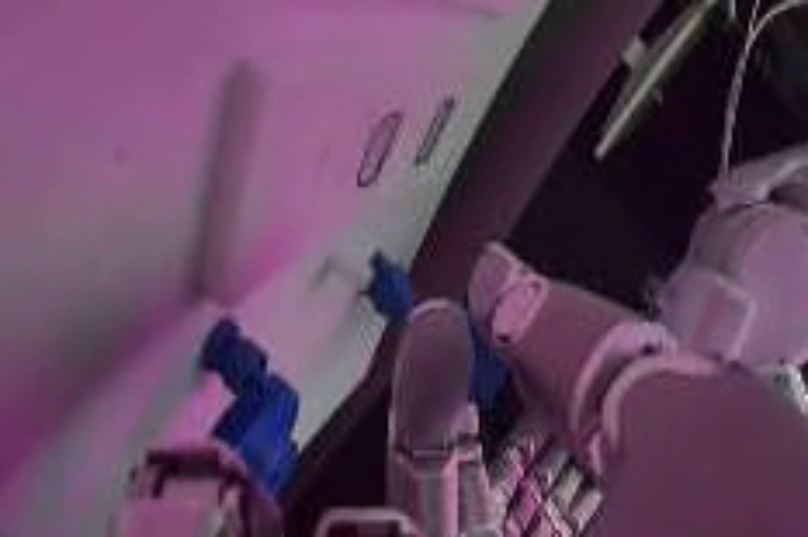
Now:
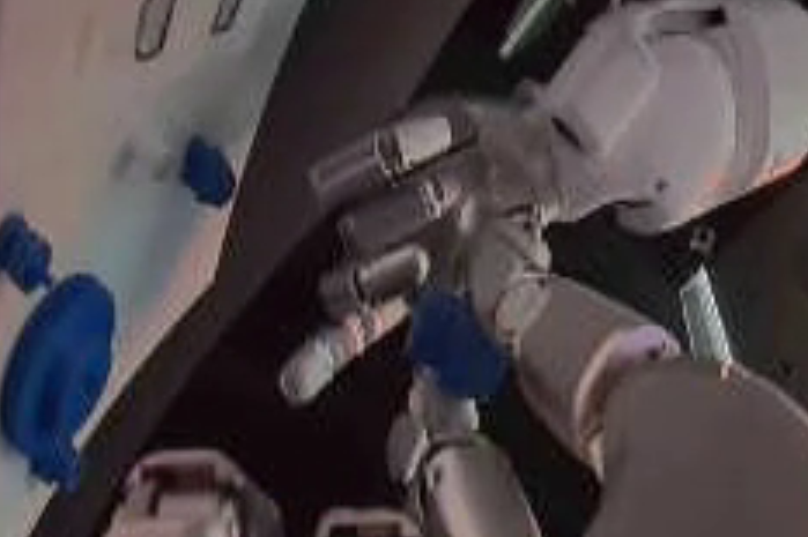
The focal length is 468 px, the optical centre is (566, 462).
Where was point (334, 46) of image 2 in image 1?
[488, 171]
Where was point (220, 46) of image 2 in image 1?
[418, 178]
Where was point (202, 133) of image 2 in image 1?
[386, 251]
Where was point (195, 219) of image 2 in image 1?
[364, 329]
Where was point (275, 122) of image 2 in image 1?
[435, 241]
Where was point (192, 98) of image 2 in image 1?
[385, 223]
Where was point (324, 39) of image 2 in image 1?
[482, 166]
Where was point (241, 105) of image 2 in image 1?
[415, 227]
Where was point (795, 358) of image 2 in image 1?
out of view
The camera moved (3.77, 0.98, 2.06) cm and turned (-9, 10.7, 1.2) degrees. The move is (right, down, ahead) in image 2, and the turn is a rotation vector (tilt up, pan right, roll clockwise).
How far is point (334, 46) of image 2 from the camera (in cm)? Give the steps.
Match in image 1: (488, 171)
Lens distortion: too large to triangulate
Depth by eye ≈ 22.8 cm
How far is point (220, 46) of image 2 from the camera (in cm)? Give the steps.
Match in image 1: (418, 178)
Lens distortion: too large to triangulate
Depth by eye ≈ 12.1 cm
